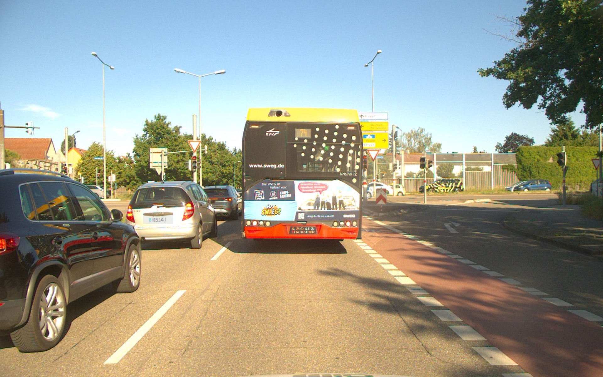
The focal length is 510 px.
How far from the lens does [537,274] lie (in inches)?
352

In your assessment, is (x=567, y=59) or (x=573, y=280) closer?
(x=573, y=280)

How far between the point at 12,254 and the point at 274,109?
22.6 feet

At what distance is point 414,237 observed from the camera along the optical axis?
48.9 ft

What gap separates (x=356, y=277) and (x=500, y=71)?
10446 mm

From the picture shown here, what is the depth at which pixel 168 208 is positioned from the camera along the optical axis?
38.4 ft

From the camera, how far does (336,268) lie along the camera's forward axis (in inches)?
365

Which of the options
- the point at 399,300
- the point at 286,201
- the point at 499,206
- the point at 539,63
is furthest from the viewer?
the point at 499,206

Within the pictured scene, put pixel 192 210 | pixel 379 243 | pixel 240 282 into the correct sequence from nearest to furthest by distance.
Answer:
pixel 240 282
pixel 192 210
pixel 379 243

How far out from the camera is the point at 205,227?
12.9m

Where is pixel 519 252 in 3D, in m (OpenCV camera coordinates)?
(4.99, 1.49, 11.89)

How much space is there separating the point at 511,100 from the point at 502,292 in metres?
10.1

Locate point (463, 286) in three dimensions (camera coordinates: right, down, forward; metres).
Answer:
(2.40, 1.47, 7.79)

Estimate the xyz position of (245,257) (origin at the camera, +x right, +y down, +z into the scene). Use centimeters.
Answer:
(-129, 143, 1064)

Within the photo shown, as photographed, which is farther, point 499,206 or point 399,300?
point 499,206

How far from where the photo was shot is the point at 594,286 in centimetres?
786

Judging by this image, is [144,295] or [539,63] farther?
[539,63]

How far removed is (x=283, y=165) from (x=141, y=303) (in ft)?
15.0

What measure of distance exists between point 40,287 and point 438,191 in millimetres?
45616

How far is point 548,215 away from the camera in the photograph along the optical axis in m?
21.6

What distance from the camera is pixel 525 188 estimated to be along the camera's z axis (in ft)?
177

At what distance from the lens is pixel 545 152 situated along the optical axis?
67.7m

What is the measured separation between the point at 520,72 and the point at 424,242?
5210 mm
